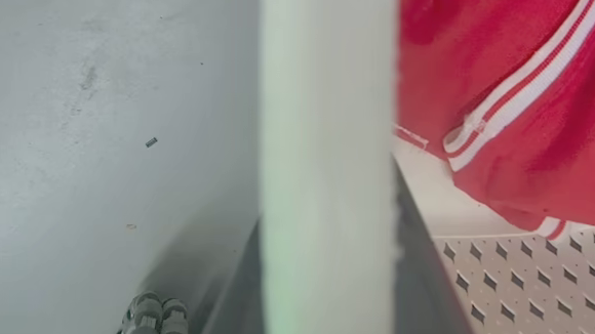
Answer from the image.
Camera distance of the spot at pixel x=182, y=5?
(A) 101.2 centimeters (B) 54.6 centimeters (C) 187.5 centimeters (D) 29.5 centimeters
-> D
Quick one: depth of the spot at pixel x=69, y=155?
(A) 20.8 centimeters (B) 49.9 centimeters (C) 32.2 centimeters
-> C
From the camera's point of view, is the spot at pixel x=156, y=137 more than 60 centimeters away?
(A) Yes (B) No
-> B
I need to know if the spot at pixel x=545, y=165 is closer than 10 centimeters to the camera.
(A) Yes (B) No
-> B
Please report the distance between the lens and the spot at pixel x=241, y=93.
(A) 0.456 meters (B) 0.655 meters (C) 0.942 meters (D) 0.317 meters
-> D
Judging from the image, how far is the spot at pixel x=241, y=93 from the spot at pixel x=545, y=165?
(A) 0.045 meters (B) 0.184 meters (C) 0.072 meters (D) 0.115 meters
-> B
